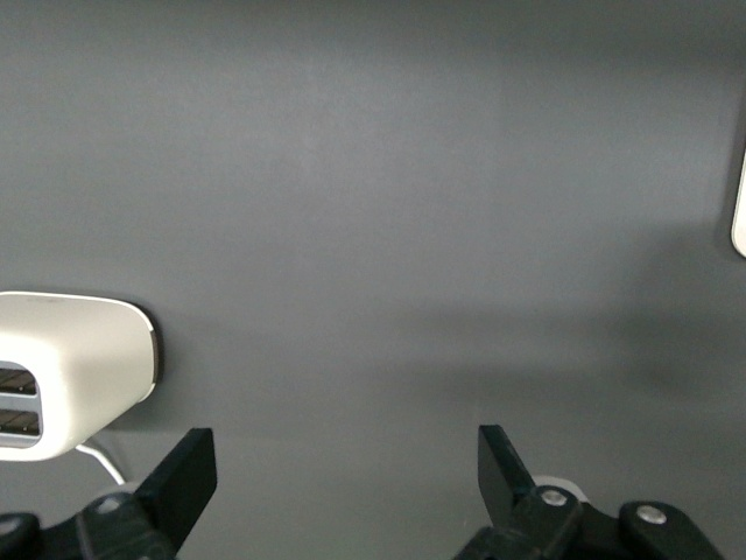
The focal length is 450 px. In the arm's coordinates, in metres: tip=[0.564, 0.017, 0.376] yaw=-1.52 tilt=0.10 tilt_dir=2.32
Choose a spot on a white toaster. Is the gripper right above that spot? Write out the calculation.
White toaster: pixel (70, 373)
Going straight down, the gripper lands at: (392, 288)
Offset right in the image ≈ -0.301 m
Offset up in the image ≈ -0.057 m
Image right, in the arm's axes = (cos(yaw), sin(yaw)) = (cos(-1.52), sin(-1.52)) = (0.051, -0.999)
Image up, in the arm's axes = (-sin(yaw), cos(yaw)) = (0.999, 0.051)
Move = offset right × image right + offset up × image up = -0.301 × (0.051, -0.999) + (-0.057) × (0.999, 0.051) = (-0.072, 0.298) m
New position = tip + move = (0.564, 0.017) + (-0.072, 0.298) = (0.492, 0.315) m
Distance to move = √((-0.072)² + 0.298²) = 0.307 m
Lined up (within 0.02 m)? 0.307 ≥ 0.02, so no
